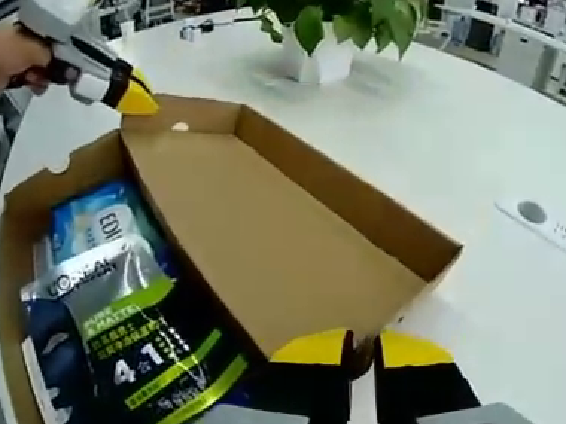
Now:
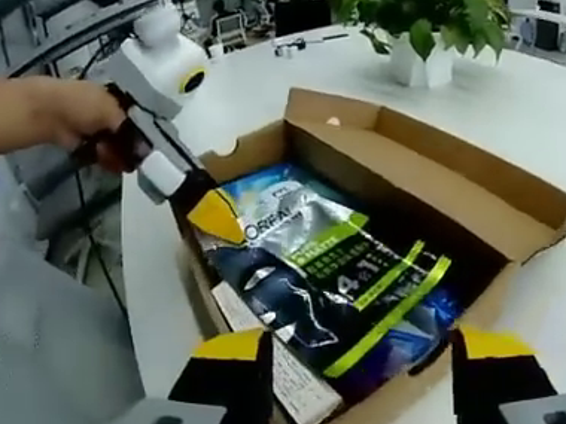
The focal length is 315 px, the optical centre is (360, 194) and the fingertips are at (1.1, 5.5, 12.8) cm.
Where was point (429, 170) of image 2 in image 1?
[280, 192]
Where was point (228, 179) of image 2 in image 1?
[63, 200]
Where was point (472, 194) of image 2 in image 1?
[329, 229]
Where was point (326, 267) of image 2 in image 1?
[111, 344]
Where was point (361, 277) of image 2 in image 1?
[140, 368]
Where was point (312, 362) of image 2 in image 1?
out of view
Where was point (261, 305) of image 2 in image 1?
[51, 376]
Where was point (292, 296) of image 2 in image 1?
[73, 370]
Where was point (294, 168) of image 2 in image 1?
[128, 189]
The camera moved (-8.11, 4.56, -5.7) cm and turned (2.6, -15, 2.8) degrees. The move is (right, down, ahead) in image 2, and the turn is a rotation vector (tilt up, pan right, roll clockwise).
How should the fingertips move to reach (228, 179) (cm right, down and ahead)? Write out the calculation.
Match in image 1: (63, 200)
Lens distortion: too large to triangulate
Depth ≈ 33.2 cm
Right of the camera ≈ -14.9 cm
Down from the camera ≈ -1.7 cm
From the fingertips = (right, down, depth) - fingertips = (-14.9, -1.7, 33.2) - (1.1, 5.5, 12.8) = (-16.0, -7.2, 20.4) cm
Is that point where the fingertips would close? no
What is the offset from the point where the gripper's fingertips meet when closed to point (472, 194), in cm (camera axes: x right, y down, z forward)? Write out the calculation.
Match in image 1: (329, 229)
Lens distortion: too large to triangulate
Depth ≈ 30.1 cm
Right of the camera ≈ 11.2 cm
Down from the camera ≈ 0.0 cm
From the fingertips = (right, down, depth) - fingertips = (11.2, 0.0, 30.1) - (1.1, 5.5, 12.8) = (10.1, -5.5, 17.3) cm
Is that point where the fingertips would close? no
